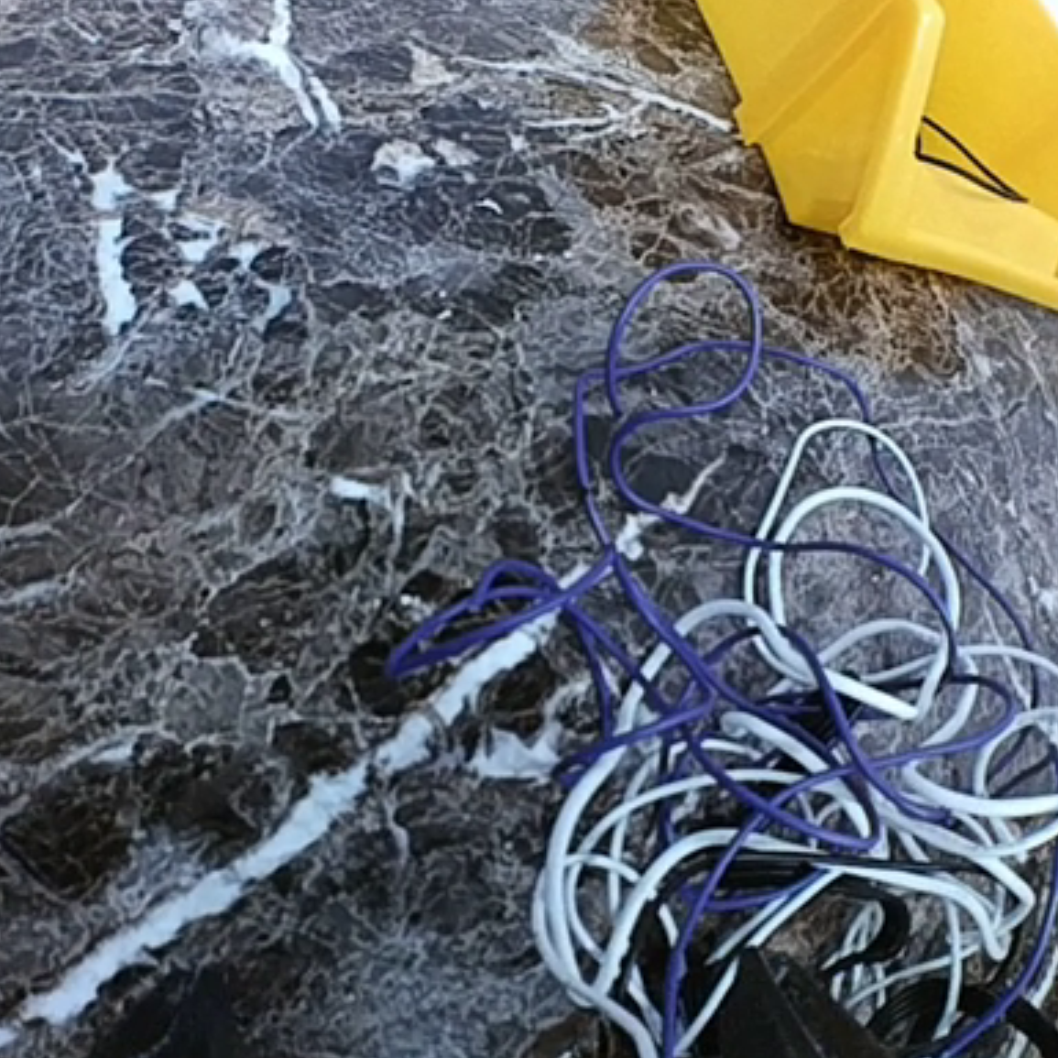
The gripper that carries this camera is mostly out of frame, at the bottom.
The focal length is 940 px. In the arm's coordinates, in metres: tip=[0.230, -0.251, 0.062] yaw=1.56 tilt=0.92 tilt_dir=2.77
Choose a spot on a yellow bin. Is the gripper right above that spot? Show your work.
Yellow bin: at (883, 37)
Going straight down, the gripper lands at: (342, 982)
Error right in the image ≈ 0.109 m
Error up in the image ≈ 0.205 m
Image right, in the arm's axes = (cos(yaw), sin(yaw)) = (cos(1.56), sin(1.56)) = (0.011, 1.000)
Image up, in the arm's axes = (-sin(yaw), cos(yaw)) = (-1.000, 0.011)
Move = error right × image right + error up × image up = 0.109 × (0.011, 1.000) + 0.205 × (-1.000, 0.011) = (-0.204, 0.111) m
Goal = tip + move = (0.230, -0.251) + (-0.204, 0.111) = (0.026, -0.140) m
Distance to move = √((-0.204)² + 0.111²) = 0.232 m
Lined up (within 0.02 m)? 0.232 ≥ 0.02, so no
